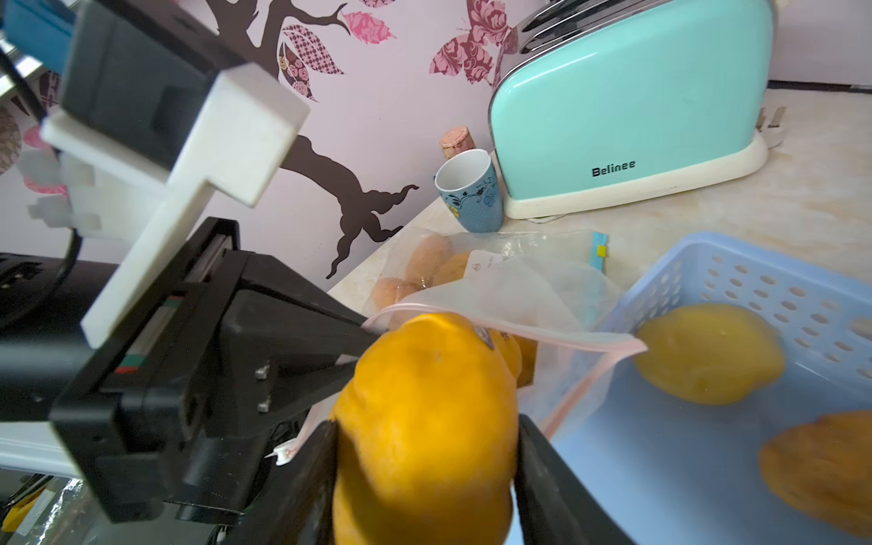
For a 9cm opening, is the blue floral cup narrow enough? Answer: Yep
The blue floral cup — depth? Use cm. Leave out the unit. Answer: 44
